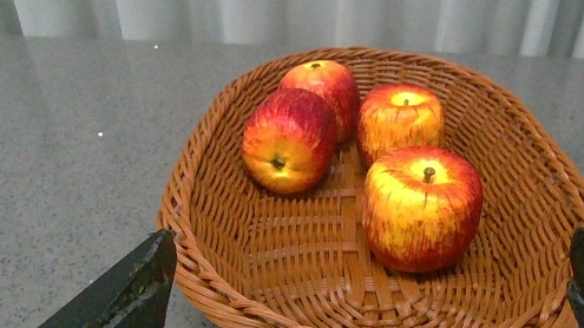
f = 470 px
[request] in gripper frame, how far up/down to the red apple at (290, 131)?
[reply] The gripper's vertical error to the red apple at (290, 131), expressed in its own frame, is 8.3 cm down.
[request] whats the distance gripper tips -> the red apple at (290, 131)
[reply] 21.5 cm away.
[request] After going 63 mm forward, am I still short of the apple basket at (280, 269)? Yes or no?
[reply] yes
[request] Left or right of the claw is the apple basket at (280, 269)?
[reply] It's left for the apple basket at (280, 269).
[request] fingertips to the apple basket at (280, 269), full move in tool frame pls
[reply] Move 3.4 cm to the left, 13.8 cm down and 12.6 cm forward.
